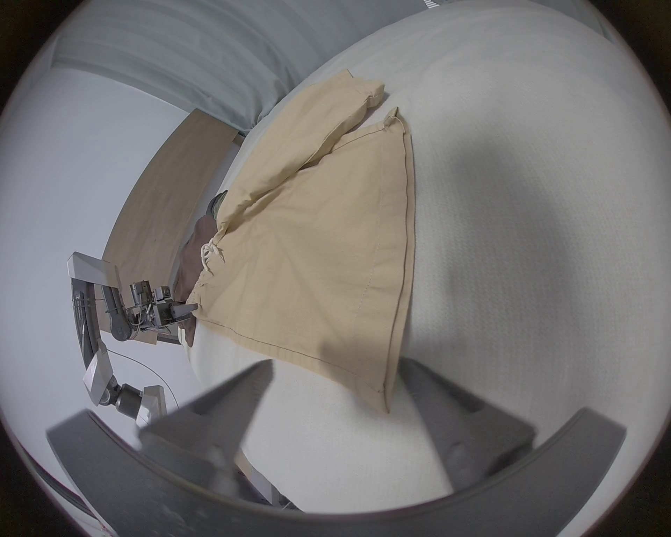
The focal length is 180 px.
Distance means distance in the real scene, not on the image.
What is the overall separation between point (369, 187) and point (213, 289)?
13.57 inches

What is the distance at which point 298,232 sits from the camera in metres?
0.188

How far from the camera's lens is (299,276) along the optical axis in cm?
16.6

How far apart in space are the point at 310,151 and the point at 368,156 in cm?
8.5

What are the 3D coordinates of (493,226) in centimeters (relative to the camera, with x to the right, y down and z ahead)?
(8.5, -2.3, 7.6)

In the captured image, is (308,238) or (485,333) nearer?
(485,333)

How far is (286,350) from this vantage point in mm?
152

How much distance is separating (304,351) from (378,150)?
18.8 cm

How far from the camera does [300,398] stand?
0.421 feet

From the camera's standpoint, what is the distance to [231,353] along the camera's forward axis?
0.233m

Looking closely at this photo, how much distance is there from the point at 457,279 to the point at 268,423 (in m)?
0.209

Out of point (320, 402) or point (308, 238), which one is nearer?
point (320, 402)

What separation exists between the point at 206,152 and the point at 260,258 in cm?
125.7

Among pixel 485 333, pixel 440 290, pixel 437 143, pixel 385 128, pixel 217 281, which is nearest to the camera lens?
pixel 485 333

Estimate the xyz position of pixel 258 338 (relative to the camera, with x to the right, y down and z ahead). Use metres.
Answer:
(-0.084, 0.077, 0.184)

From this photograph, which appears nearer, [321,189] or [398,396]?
[398,396]

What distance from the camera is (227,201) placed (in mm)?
293

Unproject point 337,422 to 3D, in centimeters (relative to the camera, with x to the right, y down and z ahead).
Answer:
(0.2, 10.5, 10.2)

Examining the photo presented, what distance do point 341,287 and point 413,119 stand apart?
0.166 m

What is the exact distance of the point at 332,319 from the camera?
12.6 cm

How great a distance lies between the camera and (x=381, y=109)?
6.42 inches

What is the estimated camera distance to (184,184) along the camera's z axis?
0.811 metres

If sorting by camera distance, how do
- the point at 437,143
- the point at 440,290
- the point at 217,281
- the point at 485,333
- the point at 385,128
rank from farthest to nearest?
the point at 217,281 > the point at 385,128 > the point at 437,143 > the point at 440,290 > the point at 485,333
